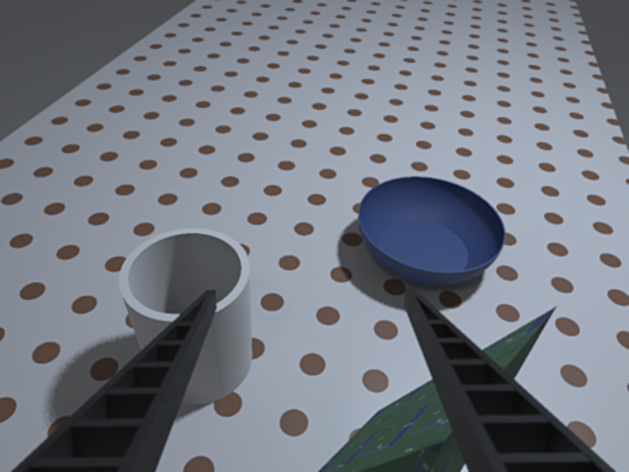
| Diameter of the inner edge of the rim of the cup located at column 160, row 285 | 0.066 m |
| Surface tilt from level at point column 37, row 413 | 0° |
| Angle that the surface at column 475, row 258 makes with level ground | 42° |
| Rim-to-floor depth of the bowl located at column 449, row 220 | 0.035 m |
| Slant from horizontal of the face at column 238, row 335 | 89° |
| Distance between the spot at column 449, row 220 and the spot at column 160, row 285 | 0.272 m |
